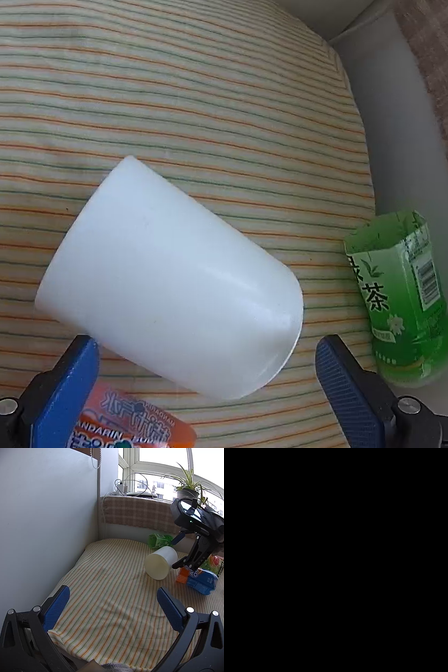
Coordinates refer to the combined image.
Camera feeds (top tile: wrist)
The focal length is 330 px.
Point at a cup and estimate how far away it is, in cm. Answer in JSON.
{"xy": [171, 284], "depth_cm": 10.2}
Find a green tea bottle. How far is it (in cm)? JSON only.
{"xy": [403, 297], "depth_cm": 17.2}
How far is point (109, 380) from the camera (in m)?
0.154
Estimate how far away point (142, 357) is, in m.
0.111
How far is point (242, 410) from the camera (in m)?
0.175
